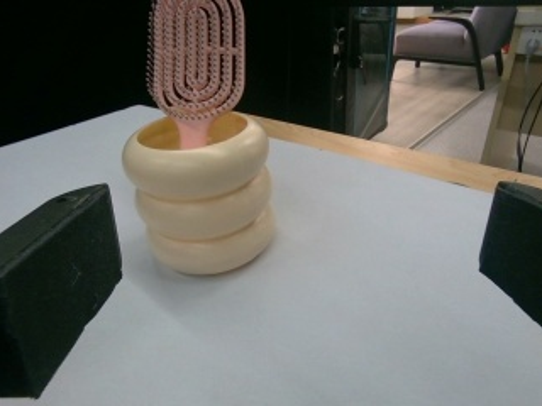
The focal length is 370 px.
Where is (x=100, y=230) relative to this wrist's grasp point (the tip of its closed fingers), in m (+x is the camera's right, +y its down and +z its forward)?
(-0.048, 0.000, -0.028)

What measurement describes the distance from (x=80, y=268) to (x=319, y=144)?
46.5 cm

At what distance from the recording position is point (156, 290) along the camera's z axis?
263mm

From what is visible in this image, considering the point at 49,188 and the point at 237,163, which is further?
the point at 49,188

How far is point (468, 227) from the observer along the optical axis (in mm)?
298

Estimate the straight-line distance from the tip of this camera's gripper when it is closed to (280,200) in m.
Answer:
0.245

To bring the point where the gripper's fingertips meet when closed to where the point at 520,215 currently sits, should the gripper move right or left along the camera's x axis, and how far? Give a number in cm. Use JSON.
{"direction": "right", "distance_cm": 4.2}

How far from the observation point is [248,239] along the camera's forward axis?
267 millimetres

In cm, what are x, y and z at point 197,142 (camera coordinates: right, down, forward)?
(-5.6, -4.6, 27.9)

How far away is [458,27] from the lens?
9.470 feet

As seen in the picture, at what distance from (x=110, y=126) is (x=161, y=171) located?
1.384ft

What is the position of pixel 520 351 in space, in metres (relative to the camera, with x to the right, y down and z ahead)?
(0.137, 0.081, 0.199)

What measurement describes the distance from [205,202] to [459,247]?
0.631 ft

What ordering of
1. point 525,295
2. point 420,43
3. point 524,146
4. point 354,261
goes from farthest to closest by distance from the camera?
point 420,43
point 524,146
point 354,261
point 525,295

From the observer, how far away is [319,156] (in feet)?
1.425

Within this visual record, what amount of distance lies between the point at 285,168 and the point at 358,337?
9.22 inches

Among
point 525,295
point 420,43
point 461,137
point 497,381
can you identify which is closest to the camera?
point 525,295

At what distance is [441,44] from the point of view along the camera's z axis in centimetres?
295.0

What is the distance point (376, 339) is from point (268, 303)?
7.2 centimetres

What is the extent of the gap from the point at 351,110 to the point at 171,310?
5.125 ft

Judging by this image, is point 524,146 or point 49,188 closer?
point 49,188

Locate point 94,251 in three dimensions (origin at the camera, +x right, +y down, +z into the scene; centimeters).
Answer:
(-3.9, 1.1, 8.1)

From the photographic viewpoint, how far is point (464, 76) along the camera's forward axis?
3.316 meters

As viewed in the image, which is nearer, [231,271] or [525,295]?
[525,295]

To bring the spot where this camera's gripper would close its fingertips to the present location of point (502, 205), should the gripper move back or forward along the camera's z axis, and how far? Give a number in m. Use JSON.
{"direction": "back", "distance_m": 0.033}

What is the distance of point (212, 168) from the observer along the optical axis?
227 millimetres

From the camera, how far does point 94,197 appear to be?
0.083 meters
